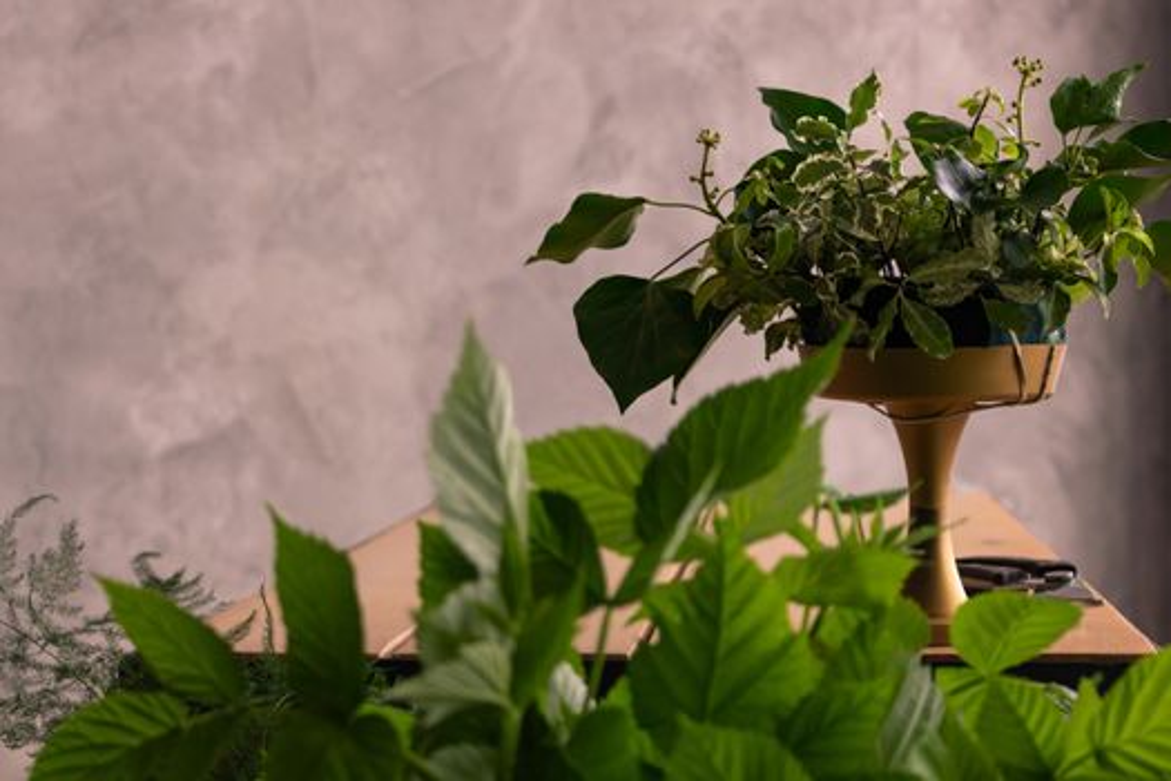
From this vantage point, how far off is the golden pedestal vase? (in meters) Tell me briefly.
Its depth is about 1.8 m.
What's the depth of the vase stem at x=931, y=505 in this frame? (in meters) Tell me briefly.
1.8 m from the camera.
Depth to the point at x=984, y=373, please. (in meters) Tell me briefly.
Estimated at 1.7 m.
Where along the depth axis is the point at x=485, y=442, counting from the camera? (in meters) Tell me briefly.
Depth: 0.8 m.
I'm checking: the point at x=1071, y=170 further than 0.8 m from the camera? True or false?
true
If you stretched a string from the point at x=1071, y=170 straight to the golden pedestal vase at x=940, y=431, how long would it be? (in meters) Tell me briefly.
0.2 m or so.
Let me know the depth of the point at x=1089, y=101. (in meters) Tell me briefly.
Estimated at 1.7 m.
